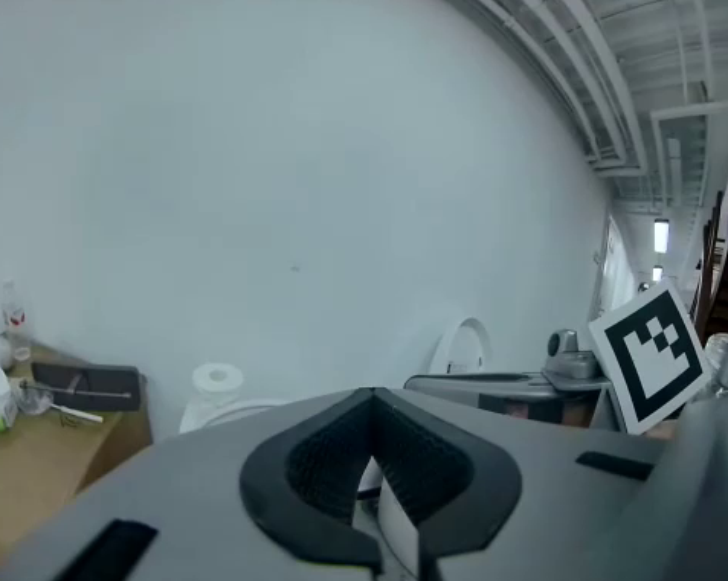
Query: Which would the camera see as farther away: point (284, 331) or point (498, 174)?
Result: Point (498, 174)
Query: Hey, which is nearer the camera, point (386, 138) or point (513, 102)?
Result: Point (386, 138)
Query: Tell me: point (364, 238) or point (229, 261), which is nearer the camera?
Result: Point (229, 261)
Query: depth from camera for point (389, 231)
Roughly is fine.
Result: 75 cm
